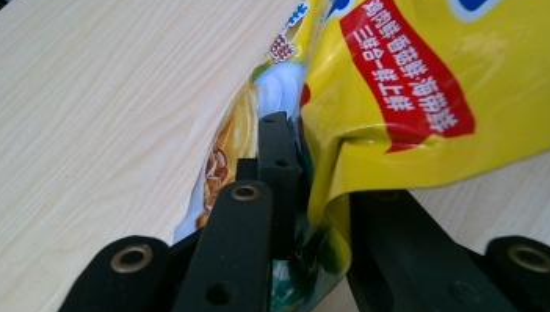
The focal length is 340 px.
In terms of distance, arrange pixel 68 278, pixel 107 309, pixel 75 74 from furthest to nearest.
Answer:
pixel 75 74 > pixel 68 278 > pixel 107 309

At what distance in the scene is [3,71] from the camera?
333 mm

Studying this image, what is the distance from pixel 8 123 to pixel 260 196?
1.042 feet

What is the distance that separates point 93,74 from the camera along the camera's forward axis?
0.287m

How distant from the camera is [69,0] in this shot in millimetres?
363

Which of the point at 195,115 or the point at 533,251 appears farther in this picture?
the point at 195,115

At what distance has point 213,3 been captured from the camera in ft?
0.931

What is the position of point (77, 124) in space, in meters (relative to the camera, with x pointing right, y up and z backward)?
(-0.155, 0.025, -0.264)

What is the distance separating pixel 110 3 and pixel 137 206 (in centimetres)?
23.5

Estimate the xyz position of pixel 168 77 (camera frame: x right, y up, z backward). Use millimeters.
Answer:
(-82, 60, -257)

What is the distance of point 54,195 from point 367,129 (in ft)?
0.808

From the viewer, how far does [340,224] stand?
0.071 meters

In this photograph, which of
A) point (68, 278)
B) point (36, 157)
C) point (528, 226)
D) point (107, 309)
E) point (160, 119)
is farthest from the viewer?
point (36, 157)

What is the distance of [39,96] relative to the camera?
0.970ft

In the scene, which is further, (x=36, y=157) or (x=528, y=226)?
(x=36, y=157)

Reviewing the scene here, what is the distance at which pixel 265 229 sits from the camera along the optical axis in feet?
0.211

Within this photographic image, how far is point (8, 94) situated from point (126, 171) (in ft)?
0.604

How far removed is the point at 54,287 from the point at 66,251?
0.069 ft

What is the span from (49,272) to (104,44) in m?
0.197

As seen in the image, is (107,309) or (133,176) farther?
(133,176)

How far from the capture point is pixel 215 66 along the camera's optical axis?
24.8 centimetres

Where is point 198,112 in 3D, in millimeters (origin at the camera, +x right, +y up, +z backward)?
(-53, 30, -233)

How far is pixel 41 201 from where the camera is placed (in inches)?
9.35
